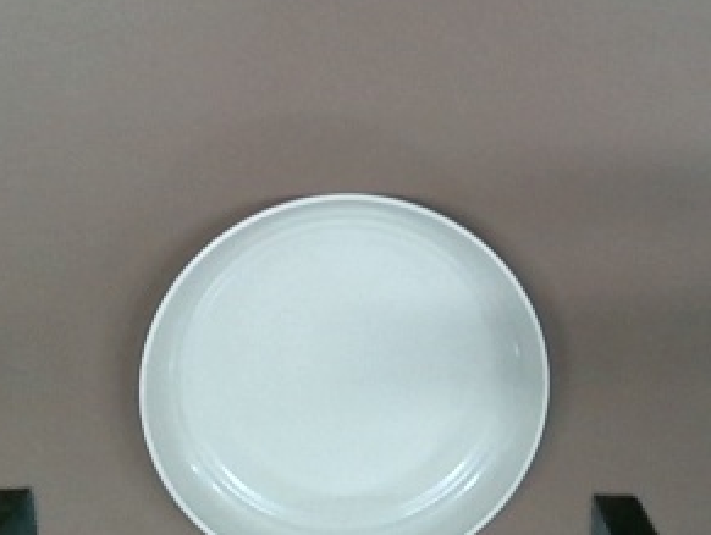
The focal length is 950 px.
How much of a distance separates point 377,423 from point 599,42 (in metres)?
0.22

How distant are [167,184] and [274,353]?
0.10 meters

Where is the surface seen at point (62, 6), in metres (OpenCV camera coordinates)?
(-0.138, -0.123, 0.438)

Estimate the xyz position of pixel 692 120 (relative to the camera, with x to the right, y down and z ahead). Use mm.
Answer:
(168, -73, 462)

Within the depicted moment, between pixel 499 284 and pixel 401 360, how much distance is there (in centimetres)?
6.4

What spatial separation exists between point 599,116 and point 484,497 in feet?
0.66

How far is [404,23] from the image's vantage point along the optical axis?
0.45 m

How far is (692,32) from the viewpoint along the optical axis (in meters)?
0.45

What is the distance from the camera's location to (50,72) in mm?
446

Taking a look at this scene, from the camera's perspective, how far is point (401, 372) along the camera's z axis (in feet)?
1.60

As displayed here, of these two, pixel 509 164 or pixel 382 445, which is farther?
pixel 382 445

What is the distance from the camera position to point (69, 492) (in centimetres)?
50.3

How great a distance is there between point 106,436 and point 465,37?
0.886 ft

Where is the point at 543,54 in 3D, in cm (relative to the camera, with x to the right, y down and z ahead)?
(9.2, -10.4, 45.1)

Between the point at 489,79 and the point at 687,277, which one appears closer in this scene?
the point at 489,79

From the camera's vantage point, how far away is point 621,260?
1.573ft

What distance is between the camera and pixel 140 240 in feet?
1.54

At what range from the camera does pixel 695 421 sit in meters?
0.50

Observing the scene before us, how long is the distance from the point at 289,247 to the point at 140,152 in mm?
86

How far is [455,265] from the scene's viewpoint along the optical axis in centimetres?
47.1
